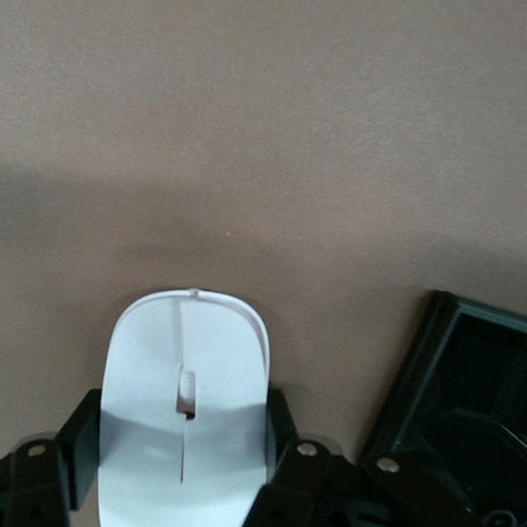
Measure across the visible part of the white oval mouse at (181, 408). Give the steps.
Real size ≈ 5.3 cm
Opposite edges: (102, 407), (265, 411)
Apparent size = √((265 − 102)² + (411 − 407)²) = 163 px
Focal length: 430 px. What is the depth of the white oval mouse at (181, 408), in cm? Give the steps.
Depth = focal length × real size ÷ apparent size = 430 × 5.3 ÷ 163 = 14.0 cm
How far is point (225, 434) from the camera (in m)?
0.139
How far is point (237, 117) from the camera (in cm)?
13.3
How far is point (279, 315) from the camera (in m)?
0.146
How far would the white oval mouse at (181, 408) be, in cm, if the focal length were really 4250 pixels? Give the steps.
Depth = focal length × real size ÷ apparent size = 4250 × 5.3 ÷ 163 = 138.2 cm
